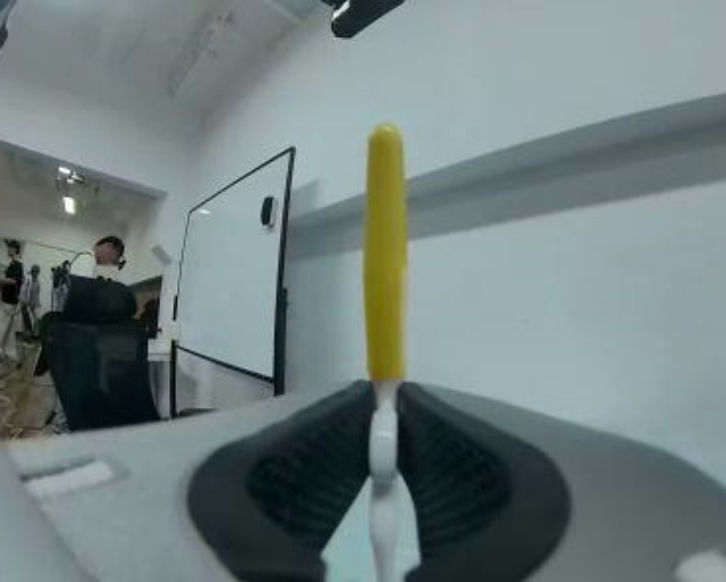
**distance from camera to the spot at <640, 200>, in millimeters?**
approx. 658 millimeters

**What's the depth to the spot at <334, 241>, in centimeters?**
approx. 151.4 centimeters

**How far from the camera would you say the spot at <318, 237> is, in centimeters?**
approx. 160.2 centimeters

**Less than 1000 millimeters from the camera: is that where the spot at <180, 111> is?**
nope

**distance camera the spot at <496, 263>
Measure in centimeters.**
approx. 97.4 centimeters

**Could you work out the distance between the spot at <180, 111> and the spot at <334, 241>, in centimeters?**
approx. 299.2 centimeters

